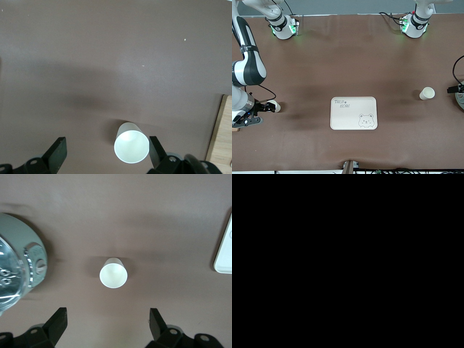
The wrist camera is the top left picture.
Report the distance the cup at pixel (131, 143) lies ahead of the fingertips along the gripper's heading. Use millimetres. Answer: about 190 millimetres
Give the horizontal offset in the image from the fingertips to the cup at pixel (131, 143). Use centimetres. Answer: 5.2 centimetres right
